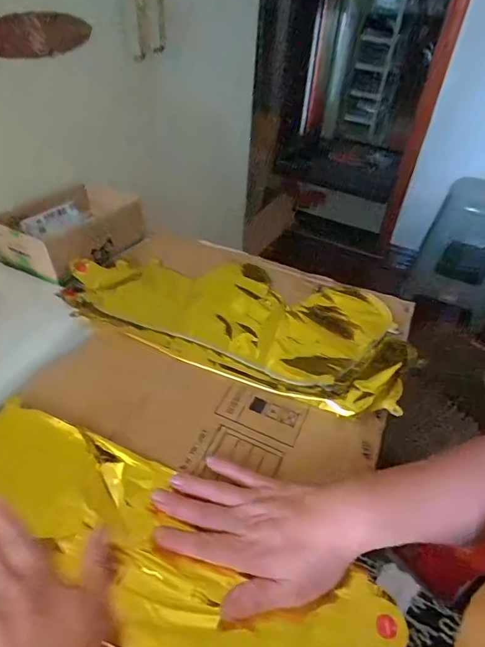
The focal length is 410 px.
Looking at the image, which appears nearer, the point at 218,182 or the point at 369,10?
the point at 369,10

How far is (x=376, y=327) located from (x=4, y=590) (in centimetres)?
48.1

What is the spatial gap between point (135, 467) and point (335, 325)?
0.32 m

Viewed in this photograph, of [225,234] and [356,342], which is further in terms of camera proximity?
[225,234]

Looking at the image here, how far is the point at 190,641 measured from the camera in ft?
0.96

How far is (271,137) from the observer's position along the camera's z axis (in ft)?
1.42

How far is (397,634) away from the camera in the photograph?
29.8 cm

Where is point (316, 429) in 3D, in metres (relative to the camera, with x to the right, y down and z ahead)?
(0.077, 0.111, 0.429)

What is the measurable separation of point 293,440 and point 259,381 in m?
0.08

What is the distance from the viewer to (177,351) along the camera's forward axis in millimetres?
500

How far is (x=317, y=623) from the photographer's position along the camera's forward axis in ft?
1.00

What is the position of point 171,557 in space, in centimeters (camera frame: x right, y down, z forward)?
(-5.7, 18.6, 32.8)

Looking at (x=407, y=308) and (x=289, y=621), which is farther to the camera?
(x=407, y=308)

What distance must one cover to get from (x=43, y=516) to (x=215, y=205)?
42.4 cm

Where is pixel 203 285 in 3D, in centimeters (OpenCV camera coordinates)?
(-5.5, -5.4, 59.0)

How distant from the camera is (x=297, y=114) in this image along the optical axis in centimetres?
37.4

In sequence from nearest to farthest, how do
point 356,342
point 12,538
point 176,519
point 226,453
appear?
point 12,538 < point 176,519 < point 226,453 < point 356,342

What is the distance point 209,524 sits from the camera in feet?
1.12

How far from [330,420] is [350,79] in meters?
0.32

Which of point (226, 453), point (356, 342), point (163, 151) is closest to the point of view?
point (226, 453)

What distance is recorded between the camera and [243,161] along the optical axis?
1.569 feet

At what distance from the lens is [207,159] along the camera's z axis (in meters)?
0.49

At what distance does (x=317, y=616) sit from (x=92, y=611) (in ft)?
0.54
